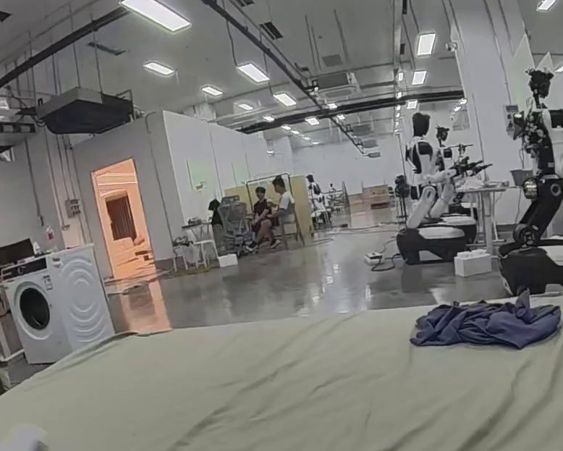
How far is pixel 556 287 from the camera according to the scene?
2.268 meters

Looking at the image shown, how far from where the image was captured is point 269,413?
665 millimetres

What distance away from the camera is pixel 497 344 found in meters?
0.794

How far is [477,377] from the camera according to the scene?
667 mm

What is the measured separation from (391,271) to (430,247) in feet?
1.532

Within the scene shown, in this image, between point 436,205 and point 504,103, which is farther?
point 504,103

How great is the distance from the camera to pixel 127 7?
164.13 inches

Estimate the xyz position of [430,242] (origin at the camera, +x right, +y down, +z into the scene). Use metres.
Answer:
(1.517, 0.128, 4.078)

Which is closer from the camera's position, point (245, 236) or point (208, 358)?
point (208, 358)

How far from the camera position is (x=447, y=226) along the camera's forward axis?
4.314m

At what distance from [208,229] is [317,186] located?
2161 millimetres

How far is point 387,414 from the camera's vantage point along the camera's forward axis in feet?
1.959

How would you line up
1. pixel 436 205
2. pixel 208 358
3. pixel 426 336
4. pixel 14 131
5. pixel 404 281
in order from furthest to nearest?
pixel 14 131 → pixel 436 205 → pixel 404 281 → pixel 208 358 → pixel 426 336

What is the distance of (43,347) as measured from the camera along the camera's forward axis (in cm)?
277.4

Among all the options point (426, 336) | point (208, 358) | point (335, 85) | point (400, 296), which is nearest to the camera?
point (426, 336)

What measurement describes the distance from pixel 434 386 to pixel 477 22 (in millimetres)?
6681

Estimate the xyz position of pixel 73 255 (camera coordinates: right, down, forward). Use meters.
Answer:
(-1.621, 0.171, 2.970)

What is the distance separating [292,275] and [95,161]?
511.5 centimetres

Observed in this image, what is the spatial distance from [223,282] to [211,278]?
2.132 ft

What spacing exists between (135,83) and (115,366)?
8.128 meters

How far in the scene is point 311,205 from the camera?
7.714 m

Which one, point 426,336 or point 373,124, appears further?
point 373,124

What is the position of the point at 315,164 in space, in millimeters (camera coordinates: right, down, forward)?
(662, -1197, 8049)
